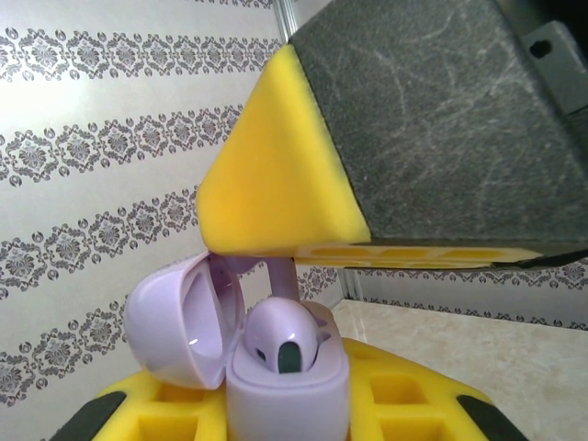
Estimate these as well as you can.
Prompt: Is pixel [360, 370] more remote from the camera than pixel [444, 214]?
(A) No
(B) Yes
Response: B

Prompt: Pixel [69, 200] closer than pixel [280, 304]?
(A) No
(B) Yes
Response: A

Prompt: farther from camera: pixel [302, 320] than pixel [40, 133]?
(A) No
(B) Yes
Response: A

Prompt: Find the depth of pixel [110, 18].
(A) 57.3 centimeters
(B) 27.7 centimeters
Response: A

